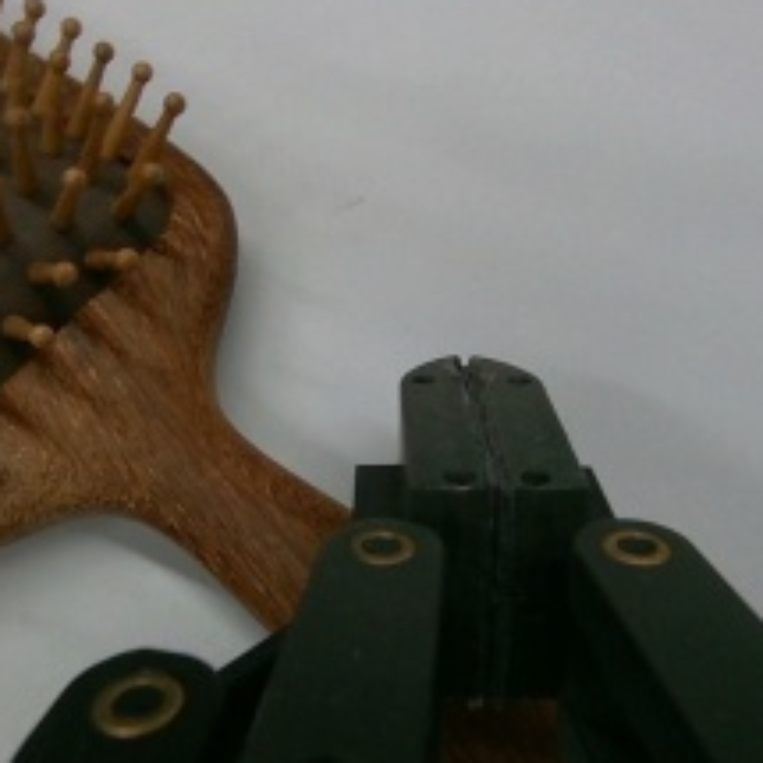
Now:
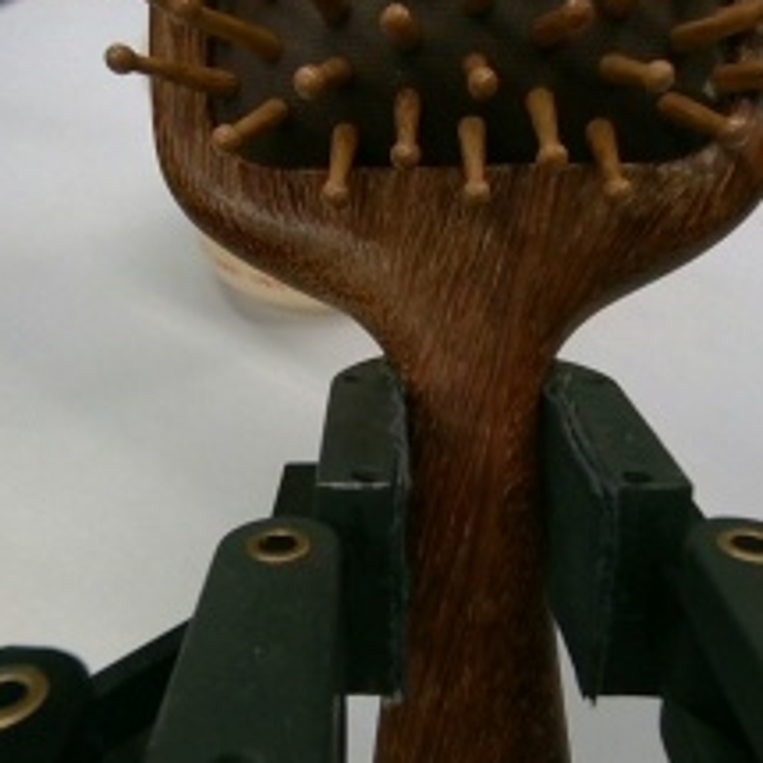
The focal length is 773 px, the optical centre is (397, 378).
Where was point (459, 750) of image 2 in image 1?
moved
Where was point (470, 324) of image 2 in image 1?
moved
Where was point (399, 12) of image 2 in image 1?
moved
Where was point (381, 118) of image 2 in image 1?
moved
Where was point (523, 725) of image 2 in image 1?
on the gripper
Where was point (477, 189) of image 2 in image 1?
moved
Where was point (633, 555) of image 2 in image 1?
on the gripper
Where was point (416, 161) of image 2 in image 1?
moved
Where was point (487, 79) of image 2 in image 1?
moved
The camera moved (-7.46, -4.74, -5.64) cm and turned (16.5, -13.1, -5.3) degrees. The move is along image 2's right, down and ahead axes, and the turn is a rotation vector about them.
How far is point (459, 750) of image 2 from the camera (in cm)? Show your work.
Match in image 1: it moved, so can't triangulate
Depth by eye ~ 8.4 cm
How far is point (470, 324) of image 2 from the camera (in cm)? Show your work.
Match in image 1: it moved, so can't triangulate
Depth by eye ~ 8.7 cm
